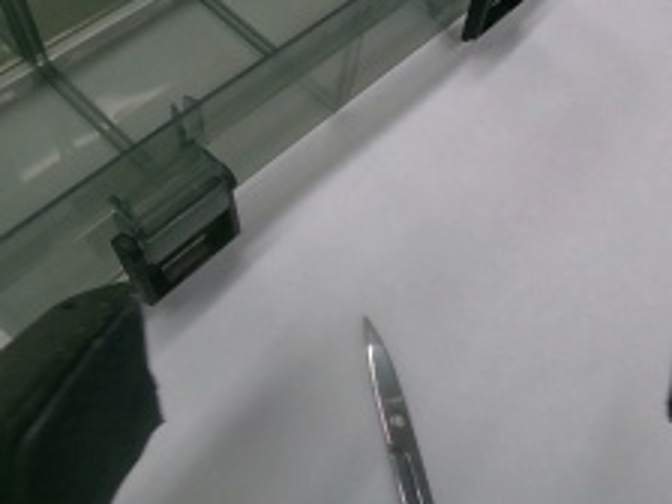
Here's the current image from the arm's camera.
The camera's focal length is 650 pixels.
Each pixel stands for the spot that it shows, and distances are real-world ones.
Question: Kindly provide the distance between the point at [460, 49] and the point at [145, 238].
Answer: I get 11.8 centimetres.

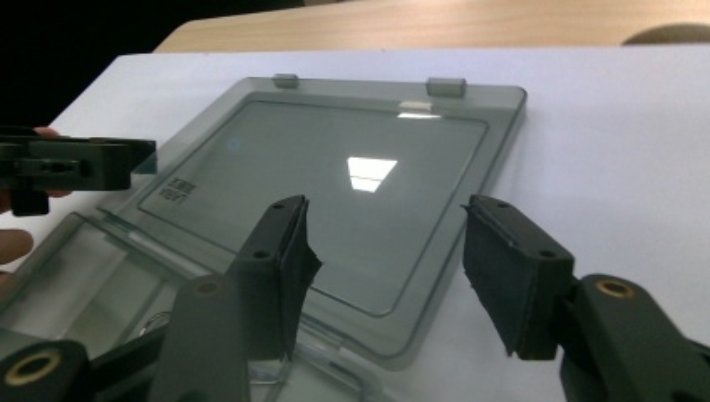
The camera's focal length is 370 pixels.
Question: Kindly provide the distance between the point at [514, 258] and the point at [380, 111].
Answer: I get 14.8 centimetres.

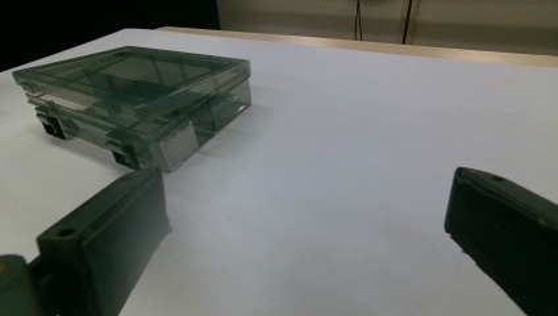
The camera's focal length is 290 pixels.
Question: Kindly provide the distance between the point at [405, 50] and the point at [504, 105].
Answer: I get 22.1 centimetres.

